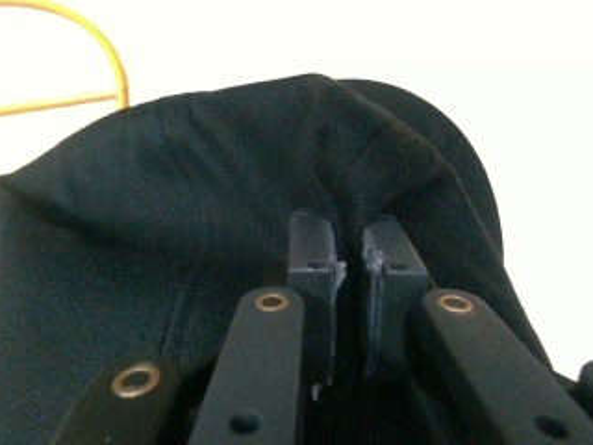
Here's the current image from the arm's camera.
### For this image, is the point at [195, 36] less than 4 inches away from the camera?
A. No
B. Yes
A. No

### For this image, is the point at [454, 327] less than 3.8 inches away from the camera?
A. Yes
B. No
A. Yes

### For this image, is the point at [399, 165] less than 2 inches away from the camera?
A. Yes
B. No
B. No

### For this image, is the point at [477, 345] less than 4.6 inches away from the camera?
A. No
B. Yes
B. Yes

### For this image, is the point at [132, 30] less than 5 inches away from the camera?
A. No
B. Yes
A. No

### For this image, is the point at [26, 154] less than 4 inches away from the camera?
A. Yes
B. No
B. No

